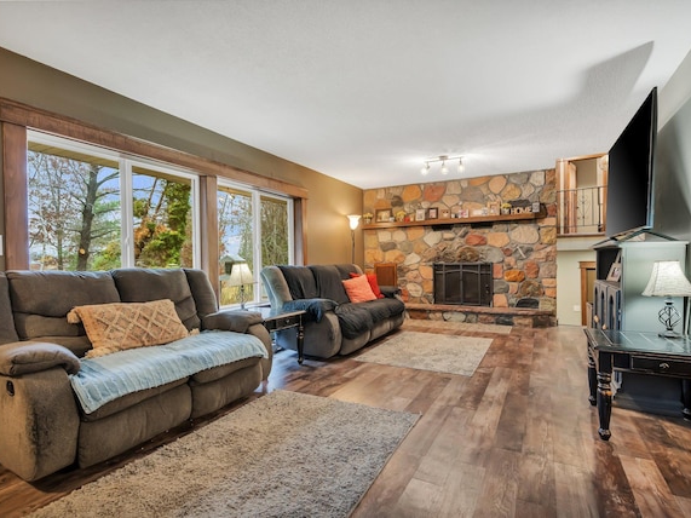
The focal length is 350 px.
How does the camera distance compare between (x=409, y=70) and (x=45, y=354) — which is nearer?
(x=45, y=354)

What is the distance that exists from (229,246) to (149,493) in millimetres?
2861

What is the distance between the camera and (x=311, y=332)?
3683 mm

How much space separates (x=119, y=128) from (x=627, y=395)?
4500mm

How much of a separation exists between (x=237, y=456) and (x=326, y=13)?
2.46 metres

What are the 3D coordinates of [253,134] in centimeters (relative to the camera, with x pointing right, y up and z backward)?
(-100, 135, -389)

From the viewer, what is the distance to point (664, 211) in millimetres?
2829

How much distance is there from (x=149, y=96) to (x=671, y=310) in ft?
14.1

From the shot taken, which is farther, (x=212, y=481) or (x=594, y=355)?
(x=594, y=355)

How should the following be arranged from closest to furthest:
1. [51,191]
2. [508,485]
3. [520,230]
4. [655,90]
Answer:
[508,485]
[655,90]
[51,191]
[520,230]

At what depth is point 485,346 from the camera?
417 cm

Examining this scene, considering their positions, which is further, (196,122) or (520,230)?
(520,230)

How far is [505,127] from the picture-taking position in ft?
12.2

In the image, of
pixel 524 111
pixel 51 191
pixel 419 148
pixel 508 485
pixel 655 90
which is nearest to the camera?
pixel 508 485

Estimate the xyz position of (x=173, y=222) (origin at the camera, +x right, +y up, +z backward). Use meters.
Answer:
(-1.70, 0.37, -3.56)

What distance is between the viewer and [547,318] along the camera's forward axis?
5.36 meters

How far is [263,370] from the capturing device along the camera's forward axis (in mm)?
2815

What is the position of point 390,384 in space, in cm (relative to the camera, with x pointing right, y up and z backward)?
(38, -105, -295)

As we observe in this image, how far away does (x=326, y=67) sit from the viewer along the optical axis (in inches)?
99.5

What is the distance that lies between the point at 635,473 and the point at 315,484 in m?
1.55

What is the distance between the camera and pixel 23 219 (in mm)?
2407

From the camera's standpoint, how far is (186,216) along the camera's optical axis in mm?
3689

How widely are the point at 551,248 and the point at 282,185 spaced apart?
422 centimetres
